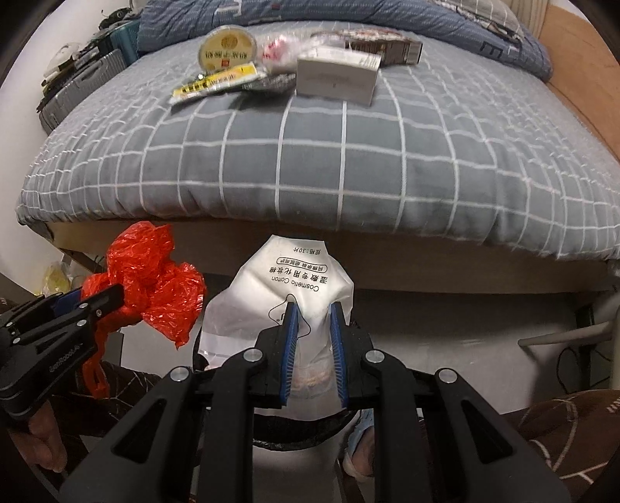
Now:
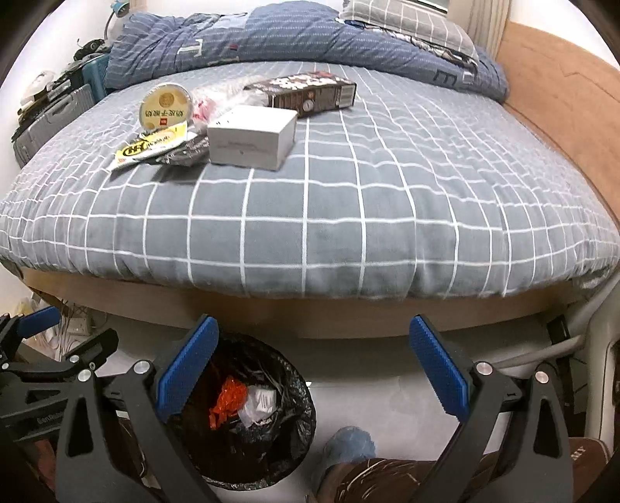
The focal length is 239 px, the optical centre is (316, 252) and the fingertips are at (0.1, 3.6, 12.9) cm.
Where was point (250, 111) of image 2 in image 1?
[336, 50]
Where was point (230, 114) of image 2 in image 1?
[316, 51]
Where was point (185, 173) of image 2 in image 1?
[268, 103]
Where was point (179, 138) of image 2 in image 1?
[251, 75]
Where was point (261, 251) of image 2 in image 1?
[361, 179]
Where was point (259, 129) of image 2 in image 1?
[354, 65]
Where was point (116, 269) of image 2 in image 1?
[179, 204]
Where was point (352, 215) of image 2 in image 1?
[445, 155]
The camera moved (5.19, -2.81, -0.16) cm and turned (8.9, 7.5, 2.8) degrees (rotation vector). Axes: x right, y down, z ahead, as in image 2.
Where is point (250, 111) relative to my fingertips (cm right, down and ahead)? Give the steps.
Same point in image 1: (336, 50)
Lens distortion: too large to triangulate
Estimated depth ≈ 20.6 cm
Right of the camera ≈ -6.7 cm
Down from the camera ≈ -14.3 cm
Offset = (right, down, depth) - fingertips = (-6.7, -14.3, 20.6) - (0.1, 3.6, 12.9) = (-6.8, -17.9, 7.7) cm
Is that point where the fingertips would close? no
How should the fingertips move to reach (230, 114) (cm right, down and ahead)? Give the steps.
Same point in image 1: (316, 51)
Lens distortion: too large to triangulate
Estimated depth ≈ 19.8 cm
Right of the camera ≈ -8.5 cm
Down from the camera ≈ -13.7 cm
Offset = (right, down, depth) - fingertips = (-8.5, -13.7, 19.8) - (0.1, 3.6, 12.9) = (-8.6, -17.3, 6.9) cm
Is that point where the fingertips would close? no
